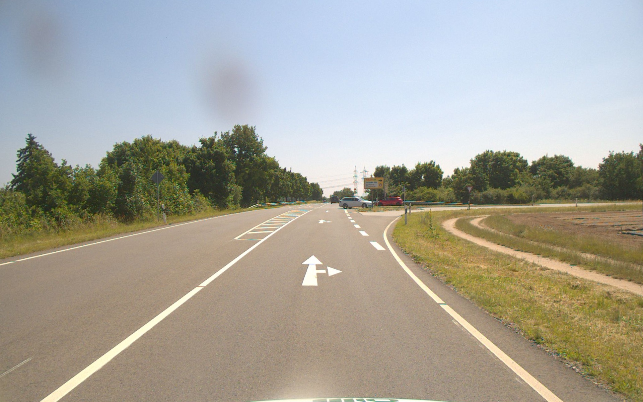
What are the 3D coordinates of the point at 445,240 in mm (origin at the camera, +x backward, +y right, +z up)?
(-20549, 4512, -1552)

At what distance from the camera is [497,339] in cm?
603

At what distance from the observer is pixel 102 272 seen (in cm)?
1059

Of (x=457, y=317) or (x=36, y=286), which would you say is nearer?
(x=457, y=317)

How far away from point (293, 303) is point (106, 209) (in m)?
25.7

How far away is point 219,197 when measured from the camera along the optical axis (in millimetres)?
65435

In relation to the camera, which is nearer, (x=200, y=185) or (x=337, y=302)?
(x=337, y=302)

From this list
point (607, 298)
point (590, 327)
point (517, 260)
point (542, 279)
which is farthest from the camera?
point (517, 260)

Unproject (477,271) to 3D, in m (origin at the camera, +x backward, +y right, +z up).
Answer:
(-11.88, 3.32, -1.55)

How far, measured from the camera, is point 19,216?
24.2m

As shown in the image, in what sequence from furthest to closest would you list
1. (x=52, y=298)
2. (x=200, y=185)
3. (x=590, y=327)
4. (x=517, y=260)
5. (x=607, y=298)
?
(x=200, y=185)
(x=517, y=260)
(x=607, y=298)
(x=52, y=298)
(x=590, y=327)

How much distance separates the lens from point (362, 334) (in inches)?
240

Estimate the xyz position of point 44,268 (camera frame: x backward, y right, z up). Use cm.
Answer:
(-1133, -591, -140)

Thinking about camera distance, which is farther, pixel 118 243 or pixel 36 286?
pixel 118 243

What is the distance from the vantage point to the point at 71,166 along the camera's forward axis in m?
26.8

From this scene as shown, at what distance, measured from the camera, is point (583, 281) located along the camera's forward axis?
10.1 m

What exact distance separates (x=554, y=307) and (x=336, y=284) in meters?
3.55

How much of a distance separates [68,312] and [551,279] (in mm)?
8859

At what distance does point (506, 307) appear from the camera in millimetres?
7742

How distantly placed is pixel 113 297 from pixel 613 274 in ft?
32.8

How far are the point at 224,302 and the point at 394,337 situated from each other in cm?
292

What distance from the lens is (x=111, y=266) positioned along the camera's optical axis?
1142 cm

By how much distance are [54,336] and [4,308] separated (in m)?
1.89
